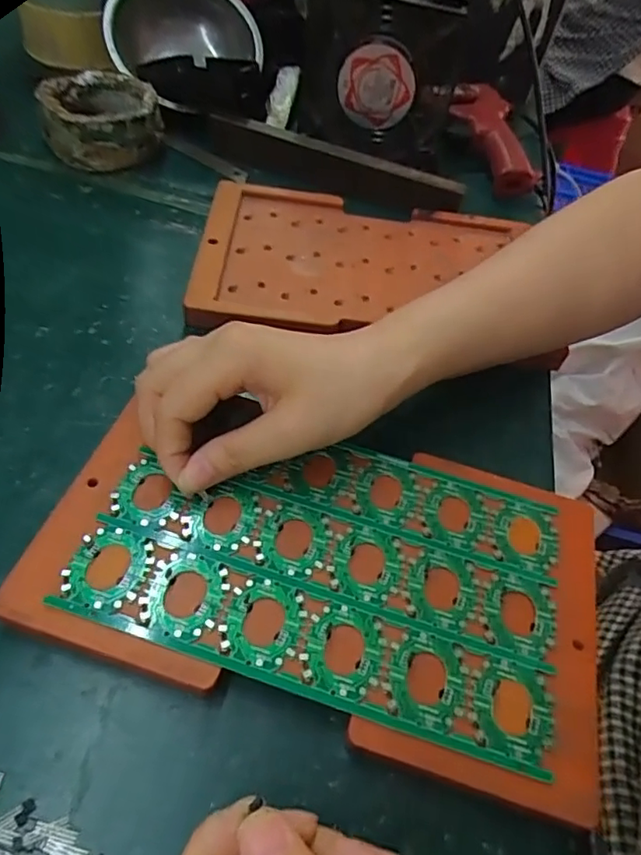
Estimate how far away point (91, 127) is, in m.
0.42
